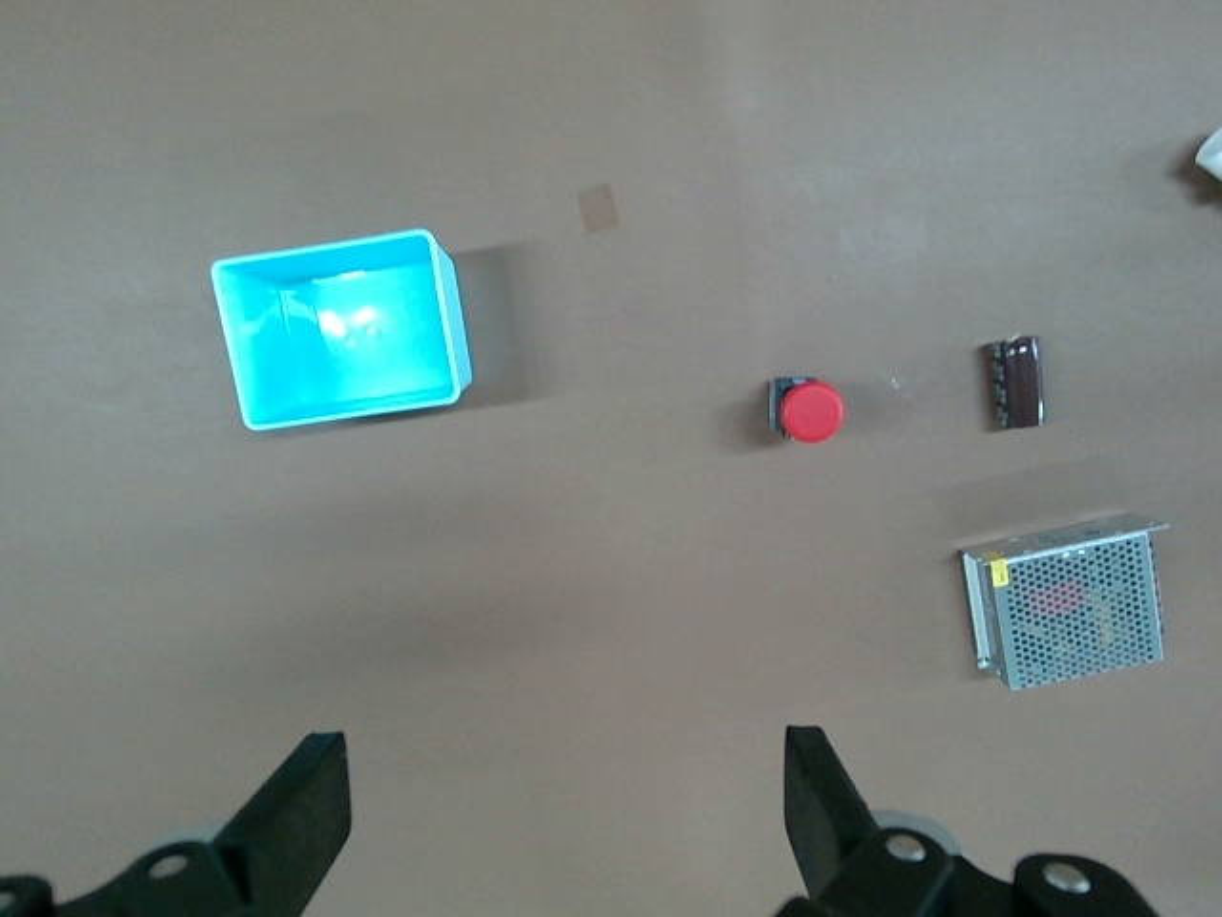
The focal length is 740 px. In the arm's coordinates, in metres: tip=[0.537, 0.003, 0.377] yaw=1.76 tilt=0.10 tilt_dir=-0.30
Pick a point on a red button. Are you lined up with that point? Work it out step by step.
Red button: pixel (812, 411)
Where the gripper would land: (626, 461)
Offset right in the image ≈ 0.117 m
Offset up in the image ≈ 0.043 m
Image right, in the arm's axes = (cos(yaw), sin(yaw)) = (cos(1.76), sin(1.76)) = (-0.188, 0.982)
Image up, in the arm's axes = (-sin(yaw), cos(yaw)) = (-0.982, -0.188)
Move = offset right × image right + offset up × image up = 0.117 × (-0.188, 0.982) + 0.043 × (-0.982, -0.188) = (-0.064, 0.107) m
New position = tip + move = (0.537, 0.003) + (-0.064, 0.107) = (0.473, 0.110) m
Length of the move = √((-0.064)² + 0.107²) = 0.125 m
Lined up (within 0.02 m)? 0.125 ≥ 0.02, so no
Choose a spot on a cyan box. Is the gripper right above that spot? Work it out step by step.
Cyan box: pixel (338, 327)
Where the gripper would land: (626, 461)
Offset right in the image ≈ -0.207 m
Offset up in the image ≈ 0.101 m
Image right, in the arm's axes = (cos(yaw), sin(yaw)) = (cos(1.76), sin(1.76)) = (-0.188, 0.982)
Image up, in the arm's axes = (-sin(yaw), cos(yaw)) = (-0.982, -0.188)
Move = offset right × image right + offset up × image up = -0.207 × (-0.188, 0.982) + 0.101 × (-0.982, -0.188) = (-0.060, -0.222) m
New position = tip + move = (0.537, 0.003) + (-0.060, -0.222) = (0.477, -0.219) m
Length of the move = √((-0.060)² + (-0.222)²) = 0.230 m
Lined up (within 0.02 m)? 0.230 ≥ 0.02, so no
